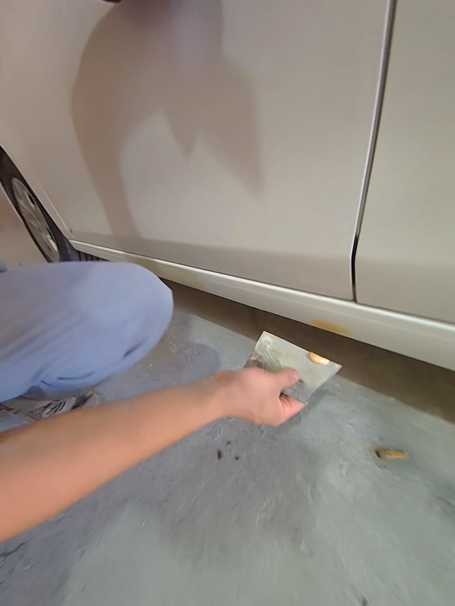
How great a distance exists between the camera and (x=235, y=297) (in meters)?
0.470

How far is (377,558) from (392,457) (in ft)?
0.450

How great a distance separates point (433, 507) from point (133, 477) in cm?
43.2

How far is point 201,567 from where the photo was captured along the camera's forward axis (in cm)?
30.3

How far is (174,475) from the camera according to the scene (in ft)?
1.301

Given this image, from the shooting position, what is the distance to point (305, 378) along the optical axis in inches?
13.08

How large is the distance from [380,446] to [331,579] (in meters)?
0.196

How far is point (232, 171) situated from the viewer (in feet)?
1.073

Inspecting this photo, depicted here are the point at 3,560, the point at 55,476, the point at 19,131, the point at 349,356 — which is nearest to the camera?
the point at 55,476

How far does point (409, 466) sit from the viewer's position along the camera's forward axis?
37.1 cm

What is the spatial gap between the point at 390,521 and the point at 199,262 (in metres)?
0.480

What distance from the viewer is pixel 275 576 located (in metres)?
0.286

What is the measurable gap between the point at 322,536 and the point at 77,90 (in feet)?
2.670

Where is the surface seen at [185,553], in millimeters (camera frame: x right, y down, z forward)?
(-55, 326, 317)

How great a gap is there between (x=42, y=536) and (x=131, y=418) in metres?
0.287

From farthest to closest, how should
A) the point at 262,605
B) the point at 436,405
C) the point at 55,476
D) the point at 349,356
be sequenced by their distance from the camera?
the point at 349,356
the point at 436,405
the point at 262,605
the point at 55,476

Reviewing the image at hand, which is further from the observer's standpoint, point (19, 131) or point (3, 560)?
point (19, 131)

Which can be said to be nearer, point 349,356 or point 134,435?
point 134,435

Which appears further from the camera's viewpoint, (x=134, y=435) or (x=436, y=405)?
(x=436, y=405)

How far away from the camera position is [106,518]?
35.7cm

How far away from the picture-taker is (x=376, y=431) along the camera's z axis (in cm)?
42.3

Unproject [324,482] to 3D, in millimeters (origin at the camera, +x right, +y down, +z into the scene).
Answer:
(144, 269, 365)

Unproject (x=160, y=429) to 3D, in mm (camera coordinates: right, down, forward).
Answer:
(-70, 132, 254)
